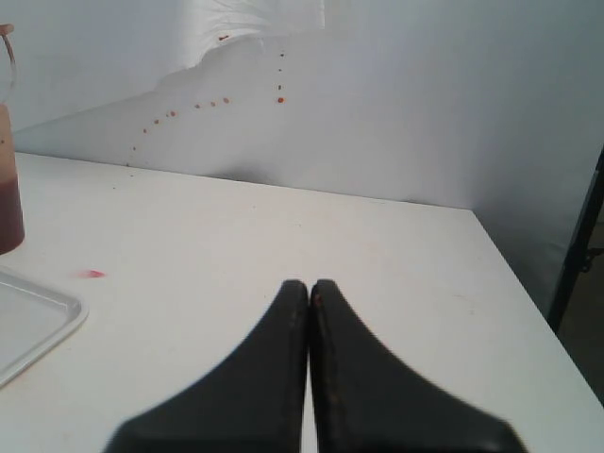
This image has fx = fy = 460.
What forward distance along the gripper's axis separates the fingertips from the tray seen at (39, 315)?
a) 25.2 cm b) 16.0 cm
a) 25.2 cm
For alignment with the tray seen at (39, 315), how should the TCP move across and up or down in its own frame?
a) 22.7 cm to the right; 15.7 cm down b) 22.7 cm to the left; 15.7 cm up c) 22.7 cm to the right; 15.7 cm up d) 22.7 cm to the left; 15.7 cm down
d) 22.7 cm to the left; 15.7 cm down
